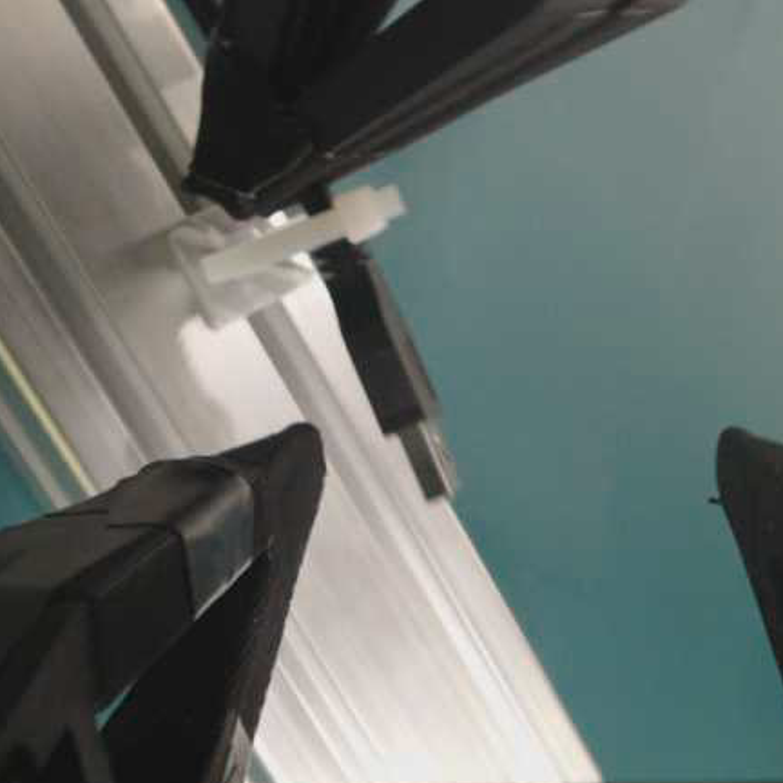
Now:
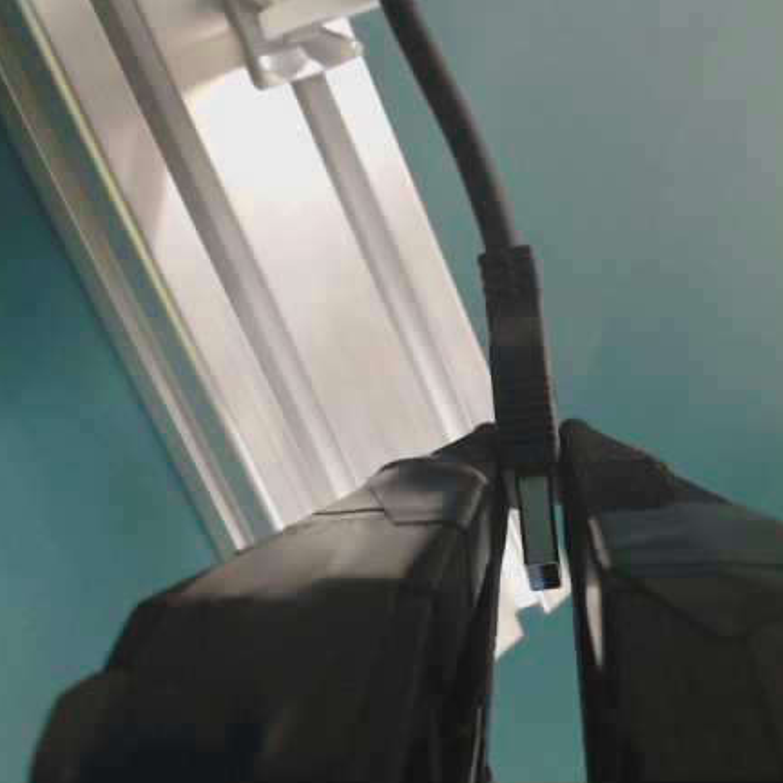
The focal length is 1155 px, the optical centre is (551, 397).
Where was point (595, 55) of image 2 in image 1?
[572, 203]
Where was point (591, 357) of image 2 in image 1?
[602, 508]
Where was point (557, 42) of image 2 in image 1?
[531, 199]
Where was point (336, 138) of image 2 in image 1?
[299, 358]
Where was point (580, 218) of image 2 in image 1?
[575, 369]
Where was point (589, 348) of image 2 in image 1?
[599, 500]
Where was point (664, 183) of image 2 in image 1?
[660, 317]
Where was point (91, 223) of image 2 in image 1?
[60, 485]
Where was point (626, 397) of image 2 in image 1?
[643, 542]
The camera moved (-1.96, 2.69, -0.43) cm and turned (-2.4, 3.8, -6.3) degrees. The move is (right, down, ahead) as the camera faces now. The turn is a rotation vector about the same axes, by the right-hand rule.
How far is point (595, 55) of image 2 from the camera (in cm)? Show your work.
In image 1: (572, 203)
Lens distortion: small
Without the rotation = (572, 203) rotated by (2.4, -3.8, 6.3) degrees = (519, 152)
Shift in y = 152 - 55 = 97 px
Pixels from centre = 152 - 397 = -245 px
Depth = (focal length · move down - pixels from centre · move ahead) / shift = (1155 · 2.69 - (-245) · (-0.43)) / 97 = (3106.95 - 105.35) / 97 = 3001.6 / 97 = 30.9 cm
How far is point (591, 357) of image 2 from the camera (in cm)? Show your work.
In image 1: (602, 508)
Lens distortion: small
Without the rotation = (602, 508) rotated by (2.4, -3.8, 6.3) degrees = (516, 460)
Shift in y = 460 - 357 = 103 px
Pixels from centre = 460 - 397 = 63 px
Depth = (focal length · move down - pixels from centre · move ahead) / shift = (1155 · 2.69 - 63 · (-0.43)) / 103 = (3106.95 - (-27.09)) / 103 = 3134.04 / 103 = 30.4 cm
